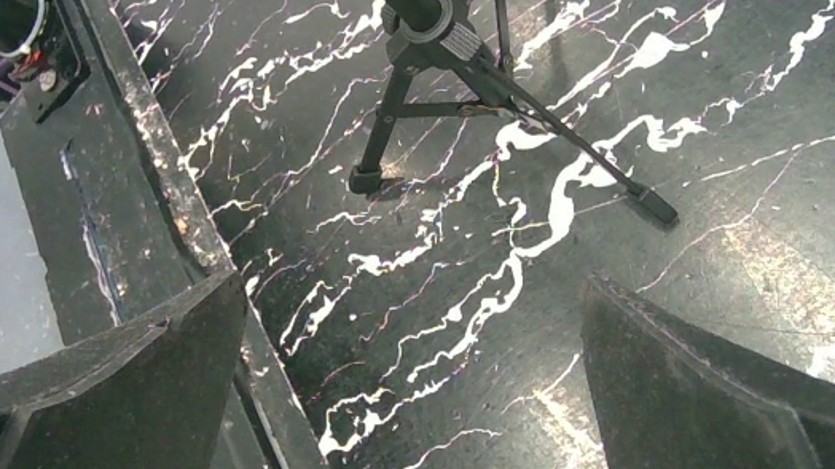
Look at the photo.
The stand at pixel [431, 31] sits 0.124 meters from the gripper's fingertips.
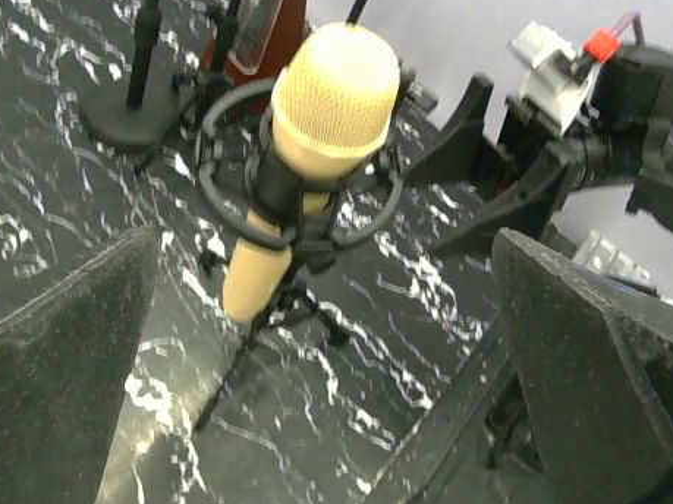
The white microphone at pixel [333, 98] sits 0.075 meters from the gripper's fingertips.
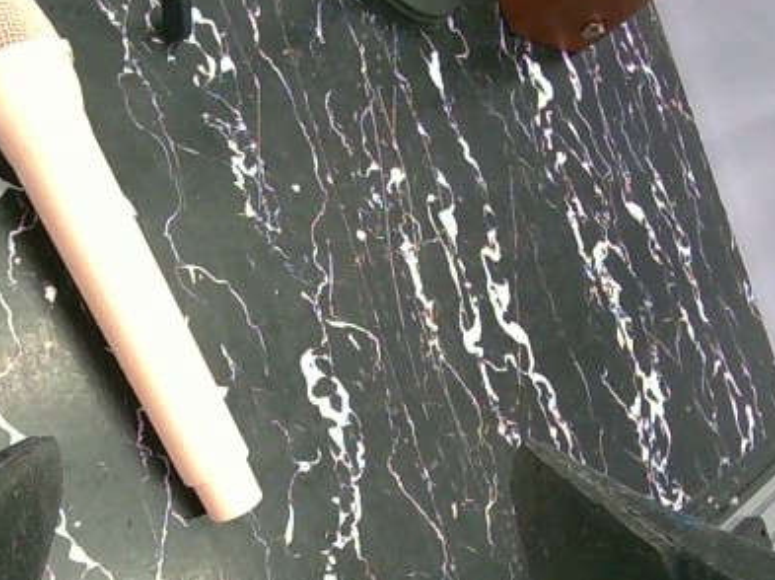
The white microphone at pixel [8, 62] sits 0.216 meters from the gripper's fingertips.
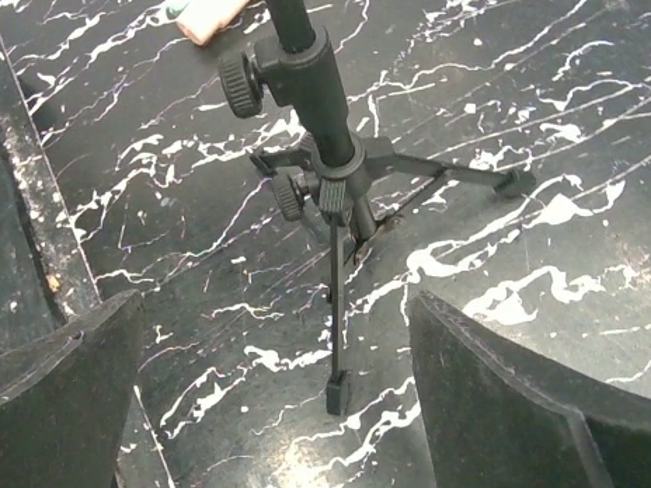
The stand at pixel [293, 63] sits 0.082 meters from the gripper's fingertips.
